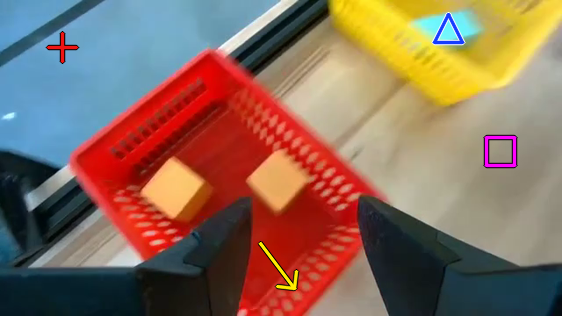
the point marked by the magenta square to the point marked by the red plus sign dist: 163.6 cm.
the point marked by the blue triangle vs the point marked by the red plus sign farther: The point marked by the red plus sign.
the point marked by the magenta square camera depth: 22.5 cm.
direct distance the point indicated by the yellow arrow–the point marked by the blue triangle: 23.9 cm.
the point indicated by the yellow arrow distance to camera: 16.5 cm.
